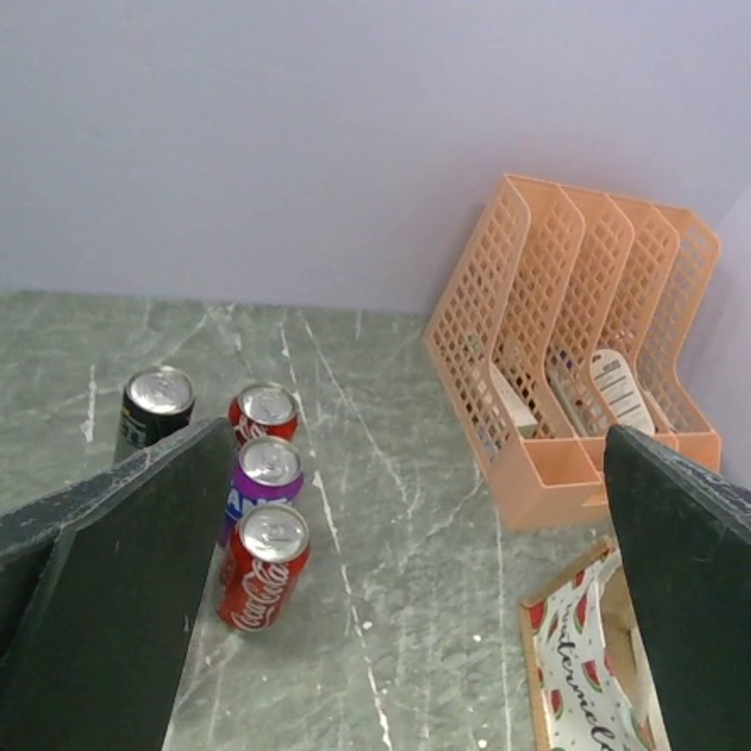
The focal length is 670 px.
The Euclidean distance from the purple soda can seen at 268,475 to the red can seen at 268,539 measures 6.4 cm.
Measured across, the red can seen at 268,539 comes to 6.0 cm.
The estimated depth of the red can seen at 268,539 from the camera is 51.2 cm.
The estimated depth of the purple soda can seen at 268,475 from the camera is 55.9 cm.
